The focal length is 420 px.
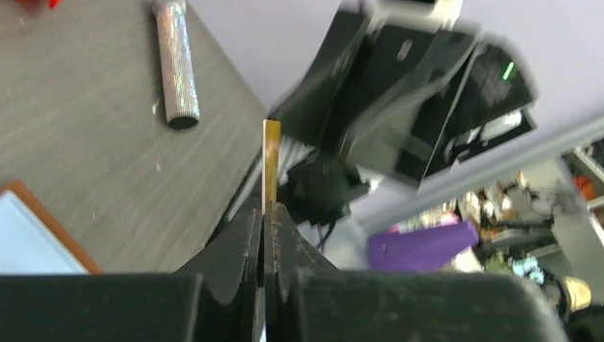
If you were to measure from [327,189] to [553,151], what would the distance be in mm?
498

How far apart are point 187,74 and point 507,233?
102.2 cm

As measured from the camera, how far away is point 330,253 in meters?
0.729

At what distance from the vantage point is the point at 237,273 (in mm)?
80

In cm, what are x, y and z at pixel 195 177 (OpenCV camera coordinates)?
(-13.0, 0.8, 50.0)

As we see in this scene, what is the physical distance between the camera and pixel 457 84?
0.245 m

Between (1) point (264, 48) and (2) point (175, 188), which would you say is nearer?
(2) point (175, 188)

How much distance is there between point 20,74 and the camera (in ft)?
1.142

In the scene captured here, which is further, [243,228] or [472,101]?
[472,101]

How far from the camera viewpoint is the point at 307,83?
0.744 feet

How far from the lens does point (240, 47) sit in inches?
30.35

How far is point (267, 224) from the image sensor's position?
0.374 ft

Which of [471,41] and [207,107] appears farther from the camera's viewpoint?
[207,107]

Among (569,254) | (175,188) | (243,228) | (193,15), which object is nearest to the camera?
(243,228)

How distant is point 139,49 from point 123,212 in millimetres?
246

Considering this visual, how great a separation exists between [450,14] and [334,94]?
0.101 metres

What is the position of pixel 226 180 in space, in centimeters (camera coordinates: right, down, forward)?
(-10.3, 1.3, 55.6)

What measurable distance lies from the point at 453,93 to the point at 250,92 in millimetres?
552

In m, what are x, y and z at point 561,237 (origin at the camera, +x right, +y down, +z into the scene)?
(0.595, 0.153, 1.012)

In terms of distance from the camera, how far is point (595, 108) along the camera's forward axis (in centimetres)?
74.7

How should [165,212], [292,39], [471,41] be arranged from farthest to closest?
[292,39], [165,212], [471,41]

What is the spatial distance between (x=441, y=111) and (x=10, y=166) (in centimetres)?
31.2

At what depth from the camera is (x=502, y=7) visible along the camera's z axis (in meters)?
0.691
